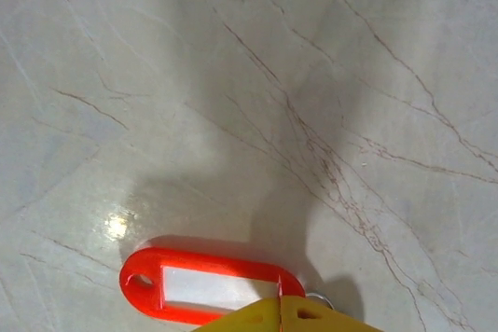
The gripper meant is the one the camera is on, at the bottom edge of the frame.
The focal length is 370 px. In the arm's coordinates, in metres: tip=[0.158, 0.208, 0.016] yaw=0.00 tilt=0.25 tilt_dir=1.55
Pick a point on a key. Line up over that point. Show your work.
Key: at (209, 283)
Spot straight below the gripper: (280, 302)
Error right in the image ≈ -0.019 m
Error up in the image ≈ 0.006 m
Image right, in the arm's axes = (cos(yaw), sin(yaw)) = (cos(0.00), sin(0.00)) = (1.000, 0.000)
Image up, in the arm's axes = (-sin(yaw), cos(yaw)) = (0.000, 1.000)
Move = error right × image right + error up × image up = -0.019 × (1.000, 0.000) + 0.006 × (0.000, 1.000) = (-0.019, 0.006) m
Goal = tip + move = (0.158, 0.208) + (-0.019, 0.006) = (0.139, 0.214) m
Length of the move = √((-0.019)² + 0.006²) = 0.01992 m
Lined up to begin with (within 0.02 m)? 0.01992 < 0.02, so yes
